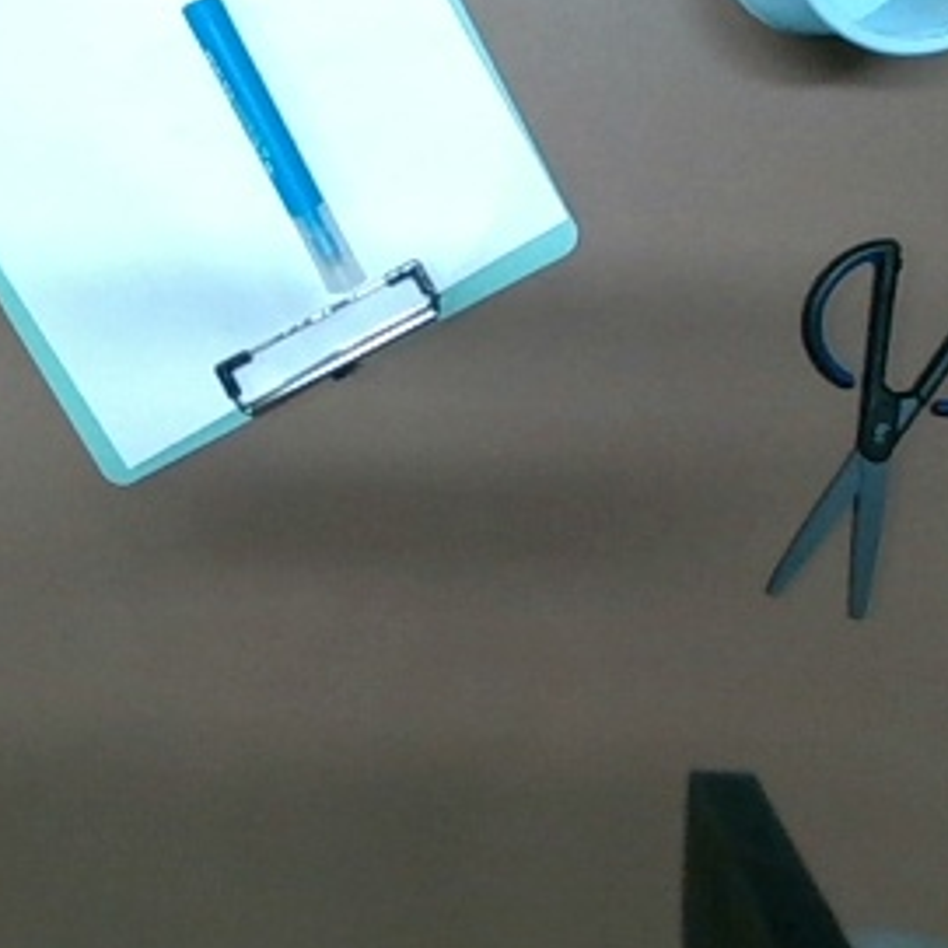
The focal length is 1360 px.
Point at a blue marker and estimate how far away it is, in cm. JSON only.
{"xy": [215, 29], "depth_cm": 52.4}
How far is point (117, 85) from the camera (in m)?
0.539
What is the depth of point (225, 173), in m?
0.547
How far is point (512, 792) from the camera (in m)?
0.605
